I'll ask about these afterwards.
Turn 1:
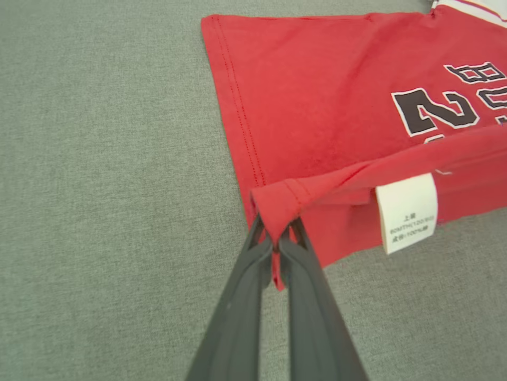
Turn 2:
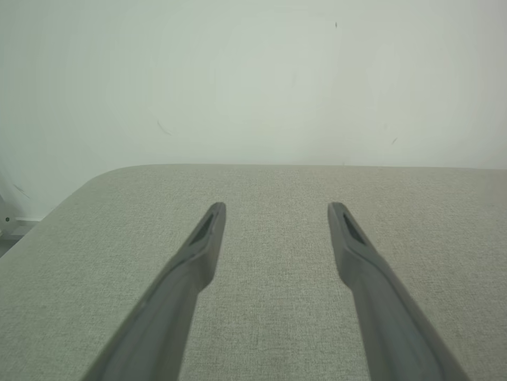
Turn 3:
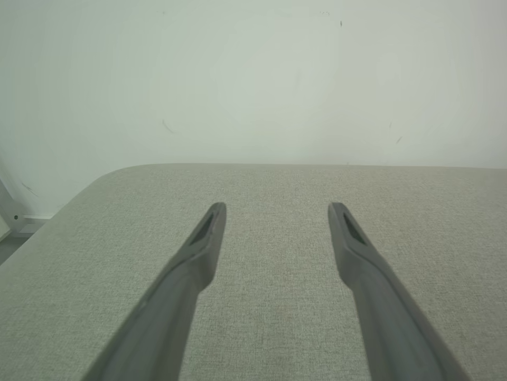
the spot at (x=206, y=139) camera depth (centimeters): 63
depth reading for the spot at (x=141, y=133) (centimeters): 63
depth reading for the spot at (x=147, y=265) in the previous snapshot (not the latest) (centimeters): 28
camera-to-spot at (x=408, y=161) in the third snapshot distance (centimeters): 63
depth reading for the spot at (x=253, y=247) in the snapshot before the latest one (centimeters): 29
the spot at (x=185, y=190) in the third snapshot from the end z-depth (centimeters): 17
